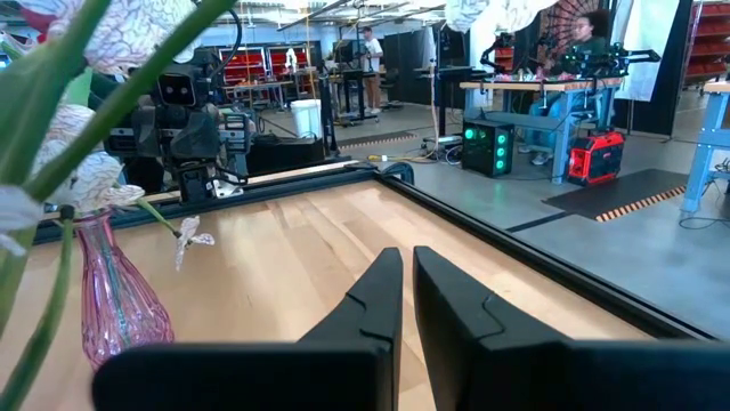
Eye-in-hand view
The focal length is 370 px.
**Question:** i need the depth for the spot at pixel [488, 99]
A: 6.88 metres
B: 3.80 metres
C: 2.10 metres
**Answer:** B

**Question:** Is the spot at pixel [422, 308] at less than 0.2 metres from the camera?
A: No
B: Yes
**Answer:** B

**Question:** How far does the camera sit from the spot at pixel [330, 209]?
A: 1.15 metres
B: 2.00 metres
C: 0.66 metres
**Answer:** C

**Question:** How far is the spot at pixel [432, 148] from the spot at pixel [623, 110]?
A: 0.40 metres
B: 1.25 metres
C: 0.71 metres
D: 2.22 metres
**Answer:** D

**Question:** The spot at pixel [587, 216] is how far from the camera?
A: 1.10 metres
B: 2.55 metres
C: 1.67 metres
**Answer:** B

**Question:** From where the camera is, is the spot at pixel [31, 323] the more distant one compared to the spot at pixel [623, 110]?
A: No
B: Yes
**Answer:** A

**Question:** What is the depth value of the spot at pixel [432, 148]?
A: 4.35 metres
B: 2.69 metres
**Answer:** A

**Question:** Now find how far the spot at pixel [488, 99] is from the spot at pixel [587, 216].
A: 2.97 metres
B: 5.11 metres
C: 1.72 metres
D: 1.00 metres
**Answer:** C

